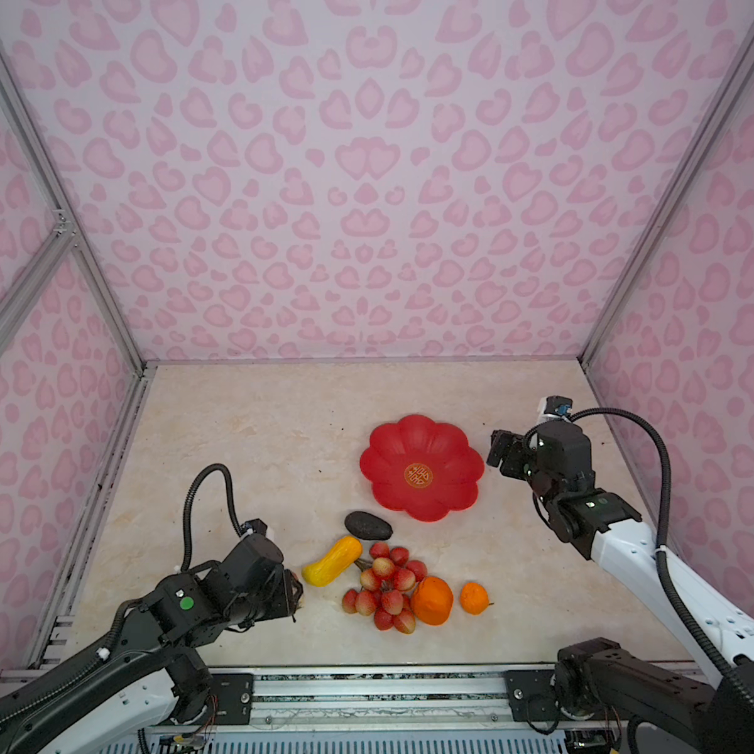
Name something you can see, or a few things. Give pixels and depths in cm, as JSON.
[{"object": "red lychee bunch", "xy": [390, 580], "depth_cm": 79.6}, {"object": "orange persimmon", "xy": [432, 599], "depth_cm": 79.2}, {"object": "yellow squash", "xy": [318, 573], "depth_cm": 84.1}, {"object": "small orange tangerine", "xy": [474, 597], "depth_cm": 81.1}, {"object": "red flower-shaped fruit bowl", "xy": [425, 469], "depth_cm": 102.3}]
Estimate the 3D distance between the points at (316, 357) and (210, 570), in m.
0.751
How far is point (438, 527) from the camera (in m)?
0.926
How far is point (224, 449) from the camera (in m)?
1.073
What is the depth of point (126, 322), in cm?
116.6
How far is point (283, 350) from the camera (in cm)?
124.6
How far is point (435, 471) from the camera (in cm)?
102.4
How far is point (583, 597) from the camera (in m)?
0.853
